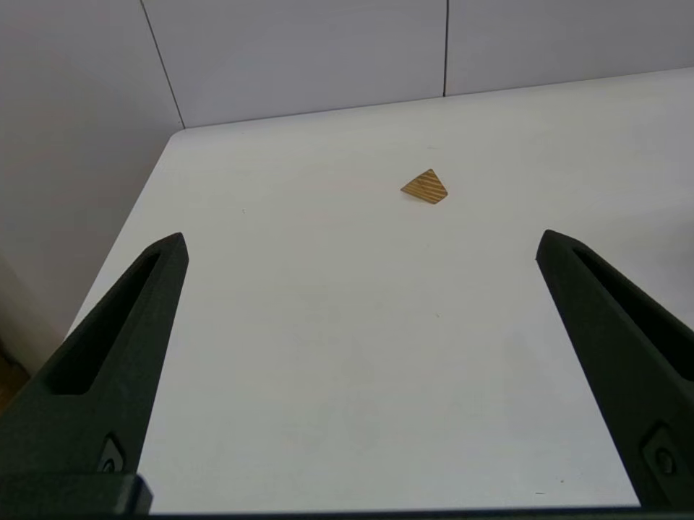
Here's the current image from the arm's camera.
The depth of the surface at (577,471) is 27.4 cm.
The surface at (189,439) has a depth from the camera of 31.2 cm.
Looking through the camera, the surface at (576,130) is about 59.0 cm away.
The surface at (227,258) and the surface at (142,95) sit about 37.8 cm from each other.
Looking at the surface at (142,95) and the surface at (227,258), the one further back is the surface at (142,95).
Between the surface at (576,130) and the surface at (356,333), the distance is 41.8 cm.
The camera is separated from the surface at (602,140) by 56.5 cm.
